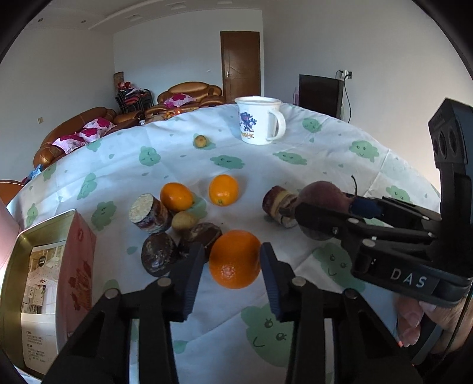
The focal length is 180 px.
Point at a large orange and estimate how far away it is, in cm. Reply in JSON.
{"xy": [235, 260], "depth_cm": 11.8}
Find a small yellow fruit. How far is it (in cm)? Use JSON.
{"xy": [183, 220], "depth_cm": 17.7}
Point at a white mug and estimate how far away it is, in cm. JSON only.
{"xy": [260, 121], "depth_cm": 33.4}
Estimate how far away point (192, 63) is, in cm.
309.3
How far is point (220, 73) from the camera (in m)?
3.34
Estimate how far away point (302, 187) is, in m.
0.25
